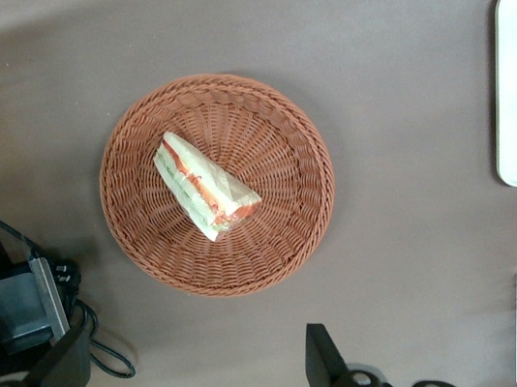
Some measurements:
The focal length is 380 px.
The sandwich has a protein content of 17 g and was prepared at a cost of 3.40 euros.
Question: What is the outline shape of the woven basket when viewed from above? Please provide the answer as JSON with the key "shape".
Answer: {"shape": "round"}

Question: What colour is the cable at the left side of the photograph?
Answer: Black

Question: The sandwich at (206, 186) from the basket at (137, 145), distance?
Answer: approximately 111 millimetres

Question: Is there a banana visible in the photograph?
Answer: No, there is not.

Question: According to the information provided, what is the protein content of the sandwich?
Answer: 17 g

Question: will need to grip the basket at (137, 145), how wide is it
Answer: approximately 293 millimetres

